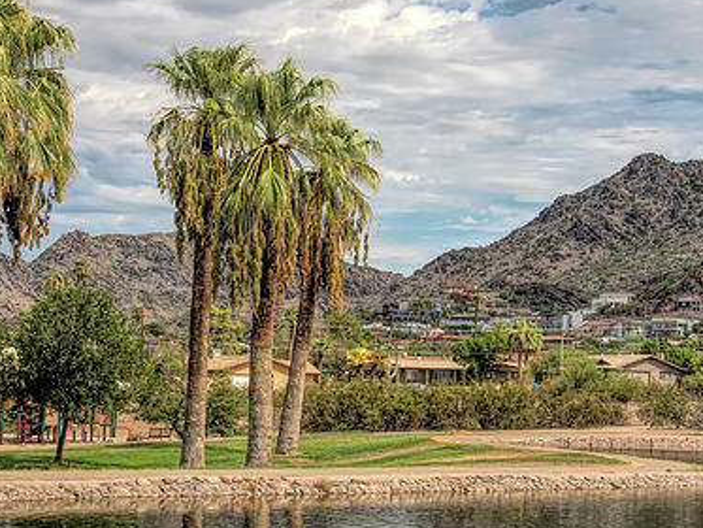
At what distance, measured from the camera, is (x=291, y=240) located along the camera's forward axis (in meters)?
40.9

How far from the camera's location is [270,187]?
39.6 meters

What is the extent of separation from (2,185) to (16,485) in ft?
29.6

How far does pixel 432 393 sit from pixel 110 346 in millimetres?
31729

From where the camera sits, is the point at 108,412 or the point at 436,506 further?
the point at 108,412

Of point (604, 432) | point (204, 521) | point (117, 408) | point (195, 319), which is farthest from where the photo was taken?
point (604, 432)

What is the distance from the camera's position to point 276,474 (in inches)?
1515

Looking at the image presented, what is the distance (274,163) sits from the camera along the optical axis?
4029 centimetres

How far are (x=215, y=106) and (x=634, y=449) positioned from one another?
39.9 meters

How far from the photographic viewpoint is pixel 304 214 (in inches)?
1652

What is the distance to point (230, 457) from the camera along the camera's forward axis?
155 feet

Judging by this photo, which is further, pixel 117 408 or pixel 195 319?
pixel 117 408

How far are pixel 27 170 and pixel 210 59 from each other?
737cm

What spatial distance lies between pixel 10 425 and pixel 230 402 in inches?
763

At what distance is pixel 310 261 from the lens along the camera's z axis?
4314 cm

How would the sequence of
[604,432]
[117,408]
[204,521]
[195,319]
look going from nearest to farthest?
[204,521] → [195,319] → [117,408] → [604,432]

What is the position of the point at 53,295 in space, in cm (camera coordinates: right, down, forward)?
(-1285, 131, 5071)

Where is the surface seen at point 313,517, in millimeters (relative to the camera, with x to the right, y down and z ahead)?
(-1061, 7195, 33474)

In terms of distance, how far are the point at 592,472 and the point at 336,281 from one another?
12157 mm

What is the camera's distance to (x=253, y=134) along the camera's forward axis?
133 feet

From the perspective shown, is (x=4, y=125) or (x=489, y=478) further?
(x=489, y=478)

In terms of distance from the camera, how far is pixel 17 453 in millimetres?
48528

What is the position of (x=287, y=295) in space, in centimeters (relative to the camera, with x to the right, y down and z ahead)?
(-245, 117, 4479)
